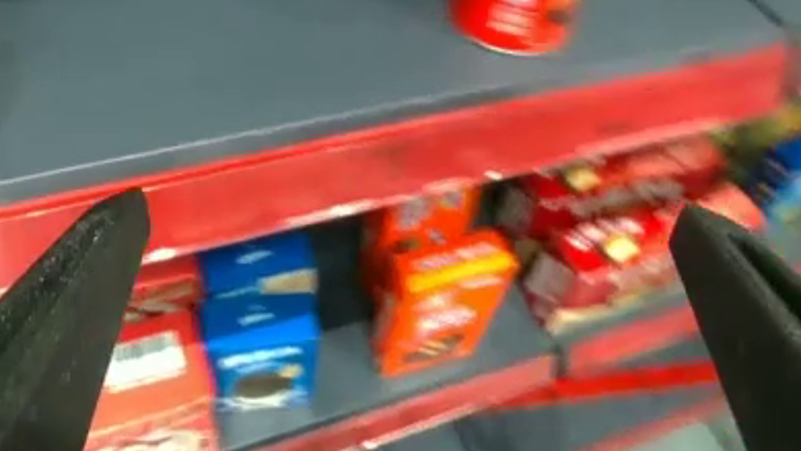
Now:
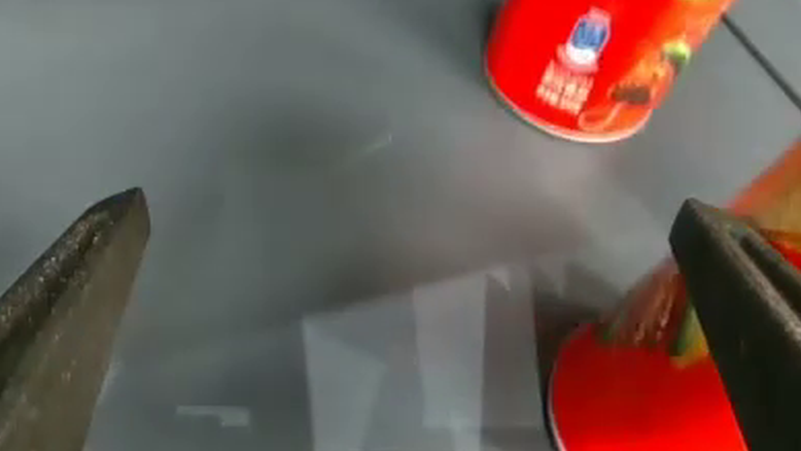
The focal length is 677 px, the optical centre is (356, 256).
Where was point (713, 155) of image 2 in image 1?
out of view
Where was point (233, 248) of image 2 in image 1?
out of view
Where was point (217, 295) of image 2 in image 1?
out of view
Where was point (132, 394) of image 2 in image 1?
out of view
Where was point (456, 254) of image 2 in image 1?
out of view
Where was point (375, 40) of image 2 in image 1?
out of view
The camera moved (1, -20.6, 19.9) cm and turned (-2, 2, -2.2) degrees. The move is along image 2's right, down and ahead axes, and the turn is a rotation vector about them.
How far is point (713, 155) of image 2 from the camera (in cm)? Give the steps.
Match in image 1: out of view, so can't triangulate
Depth ~ 26.9 cm
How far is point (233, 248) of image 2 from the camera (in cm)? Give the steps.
Match in image 1: out of view, so can't triangulate
Depth ~ 20.0 cm
